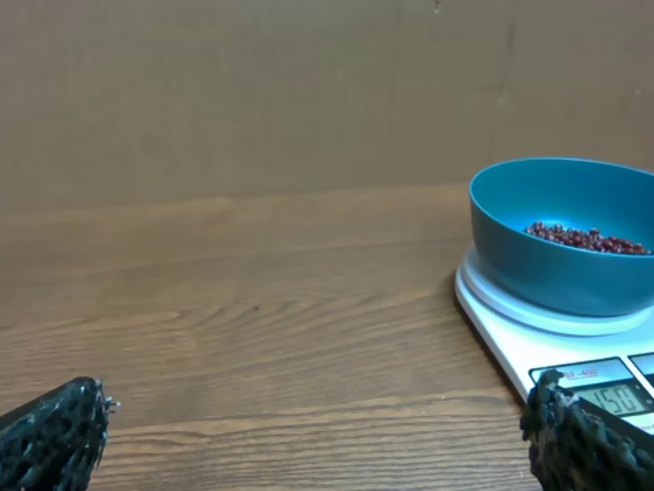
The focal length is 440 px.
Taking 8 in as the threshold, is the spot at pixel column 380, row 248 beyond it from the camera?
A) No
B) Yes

B)

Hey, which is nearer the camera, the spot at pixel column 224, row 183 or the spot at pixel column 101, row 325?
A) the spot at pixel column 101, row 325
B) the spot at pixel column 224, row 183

A)

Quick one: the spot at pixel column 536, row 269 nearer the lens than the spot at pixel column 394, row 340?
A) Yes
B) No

A)

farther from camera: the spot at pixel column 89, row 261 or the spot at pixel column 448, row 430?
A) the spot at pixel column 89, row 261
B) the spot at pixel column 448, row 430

A)

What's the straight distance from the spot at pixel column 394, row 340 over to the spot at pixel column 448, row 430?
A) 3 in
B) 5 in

A)

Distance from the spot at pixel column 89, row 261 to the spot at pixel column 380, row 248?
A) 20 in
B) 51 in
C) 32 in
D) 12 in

D)

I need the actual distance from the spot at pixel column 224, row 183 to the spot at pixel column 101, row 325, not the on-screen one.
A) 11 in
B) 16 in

A)

